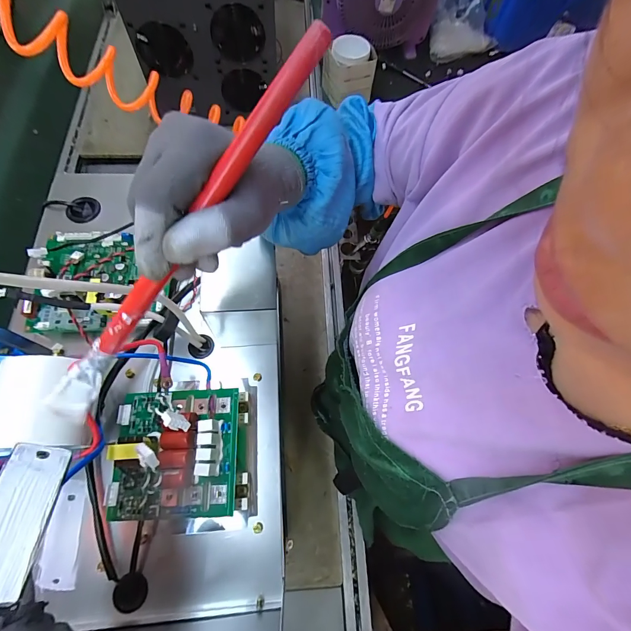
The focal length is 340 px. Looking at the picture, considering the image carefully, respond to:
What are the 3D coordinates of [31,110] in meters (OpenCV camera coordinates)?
(-0.676, -0.487, 0.812)

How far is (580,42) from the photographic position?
0.632ft

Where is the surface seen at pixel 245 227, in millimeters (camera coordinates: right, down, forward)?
(-39, -49, 189)

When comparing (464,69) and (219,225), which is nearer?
(219,225)

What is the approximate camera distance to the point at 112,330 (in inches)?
8.19

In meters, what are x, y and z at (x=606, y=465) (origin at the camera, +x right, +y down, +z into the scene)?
(0.128, 0.066, 0.150)

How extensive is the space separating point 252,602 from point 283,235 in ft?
1.13

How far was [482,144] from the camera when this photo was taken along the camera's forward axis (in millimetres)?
221

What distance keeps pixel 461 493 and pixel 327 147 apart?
0.26m

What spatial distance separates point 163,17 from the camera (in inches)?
25.53

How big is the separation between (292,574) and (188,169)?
633 millimetres

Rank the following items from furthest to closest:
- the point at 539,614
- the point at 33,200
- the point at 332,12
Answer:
the point at 332,12, the point at 33,200, the point at 539,614

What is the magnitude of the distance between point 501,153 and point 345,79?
79.8cm

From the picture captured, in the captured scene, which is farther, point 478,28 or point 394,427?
point 478,28

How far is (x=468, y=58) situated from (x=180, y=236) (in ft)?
4.03

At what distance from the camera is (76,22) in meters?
0.89

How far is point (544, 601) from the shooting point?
0.16 m

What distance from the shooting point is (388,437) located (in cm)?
24.4

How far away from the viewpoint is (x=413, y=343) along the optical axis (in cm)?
24.2

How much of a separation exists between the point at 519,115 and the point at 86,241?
0.45m

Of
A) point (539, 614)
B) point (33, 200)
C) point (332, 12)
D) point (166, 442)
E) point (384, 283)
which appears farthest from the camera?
point (332, 12)

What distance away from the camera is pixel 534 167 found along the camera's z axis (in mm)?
200

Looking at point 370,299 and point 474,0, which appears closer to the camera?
point 370,299
